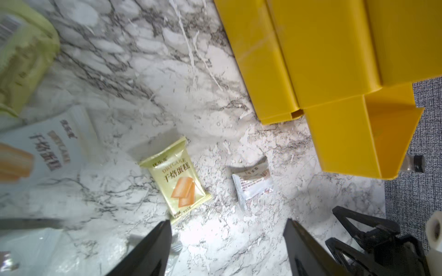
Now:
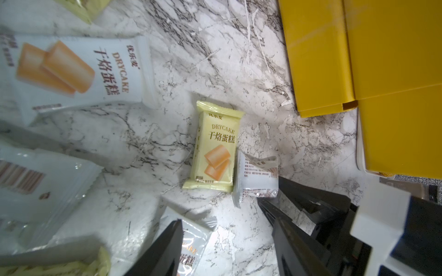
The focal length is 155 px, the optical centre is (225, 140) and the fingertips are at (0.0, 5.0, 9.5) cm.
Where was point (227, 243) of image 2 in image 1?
[200, 258]
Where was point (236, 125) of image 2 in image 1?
[183, 152]
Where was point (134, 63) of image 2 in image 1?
[70, 135]
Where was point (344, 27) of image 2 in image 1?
[276, 42]
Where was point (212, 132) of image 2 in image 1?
[166, 176]
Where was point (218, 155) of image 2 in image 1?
[183, 186]
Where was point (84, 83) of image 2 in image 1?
[26, 168]
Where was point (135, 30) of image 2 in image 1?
[70, 99]
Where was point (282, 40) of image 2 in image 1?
[231, 53]
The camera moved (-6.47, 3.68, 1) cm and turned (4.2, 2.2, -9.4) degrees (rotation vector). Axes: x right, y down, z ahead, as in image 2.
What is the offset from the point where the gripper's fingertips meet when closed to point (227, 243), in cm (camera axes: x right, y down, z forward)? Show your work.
Match in image 1: (200, 258)
Lens distortion: small
Corrected for the turn = (200, 258) rotated by (-4.2, -2.2, 9.4) degrees = (171, 272)
Disparity in x = 171 − 227 = -56 px
Pixels from centre = 171 − 225 = -54 px
Depth = (focal length × move right − pixels from centre × move ahead) ÷ disparity = (155 × (-6.47) − (-54) × 1) ÷ (-56) = (-1002.85 − (-54)) ÷ (-56) = -948.85 ÷ (-56) = 16.9 cm
Right of the camera ≈ 0.1 cm
Down from the camera ≈ 10.6 cm
From the fingertips = (right, down, depth) − fingertips = (0.1, 10.6, 16.9) − (0.0, 5.0, 9.5) = (0.1, 5.6, 7.4) cm
Between the fingers? no
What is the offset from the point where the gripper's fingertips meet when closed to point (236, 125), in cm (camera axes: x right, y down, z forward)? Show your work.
Match in image 1: (183, 152)
Lens distortion: small
Corrected for the turn = (183, 152) rotated by (-4.2, -2.2, 9.4) degrees = (174, 156)
Disparity in x = 174 − 236 = -62 px
Pixels from centre = 174 − 225 = -51 px
Depth = (focal length × move right − pixels from centre × move ahead) ÷ disparity = (155 × (-6.47) − (-51) × 1) ÷ (-62) = (-1002.85 − (-51)) ÷ (-62) = -951.85 ÷ (-62) = 15.4 cm
Right of the camera = (x − centre x) × depth ÷ focal length = (236 − 225) × 15.4 ÷ 155 = 1.1 cm
Down from the camera = (y − centre y) × depth ÷ focal length = (125 − 140) × 15.4 ÷ 155 = -1.5 cm
From the fingertips = (right, down, depth) − fingertips = (1.1, -1.5, 15.4) − (0.0, 5.0, 9.5) = (1.1, -6.5, 5.9) cm
Between the fingers? no
